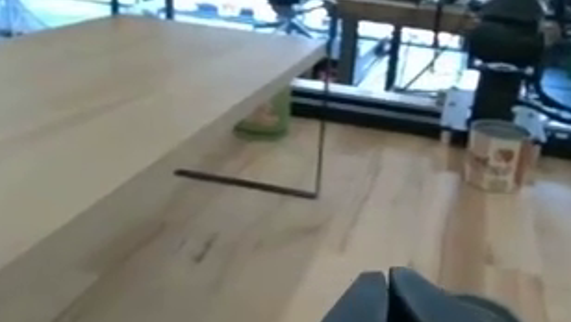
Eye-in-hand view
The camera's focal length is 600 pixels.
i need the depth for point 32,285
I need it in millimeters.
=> 180 millimeters
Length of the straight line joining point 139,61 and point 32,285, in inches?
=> 9.4 inches
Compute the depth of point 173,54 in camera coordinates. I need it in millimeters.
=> 424 millimeters
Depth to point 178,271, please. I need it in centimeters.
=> 44.2 centimeters
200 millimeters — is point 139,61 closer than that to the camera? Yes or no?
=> no
